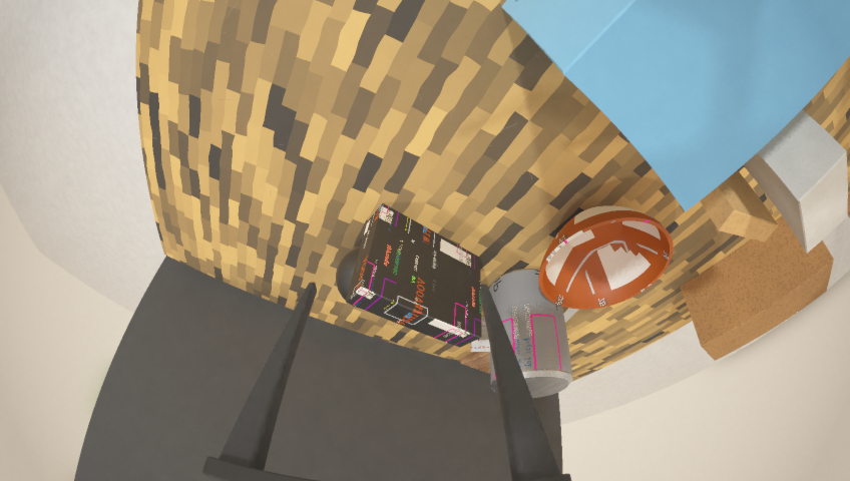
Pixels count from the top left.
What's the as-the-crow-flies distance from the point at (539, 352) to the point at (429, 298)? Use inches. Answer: 4
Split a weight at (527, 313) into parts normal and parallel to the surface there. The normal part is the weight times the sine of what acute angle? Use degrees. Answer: 0
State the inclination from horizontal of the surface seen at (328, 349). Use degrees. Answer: 90
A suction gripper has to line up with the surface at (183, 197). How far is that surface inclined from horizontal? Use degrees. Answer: 0
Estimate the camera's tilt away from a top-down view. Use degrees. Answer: 48
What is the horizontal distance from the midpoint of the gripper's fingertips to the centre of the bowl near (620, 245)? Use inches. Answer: 6
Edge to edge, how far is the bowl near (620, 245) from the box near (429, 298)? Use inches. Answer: 2
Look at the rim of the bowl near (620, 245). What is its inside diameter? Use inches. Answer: 4
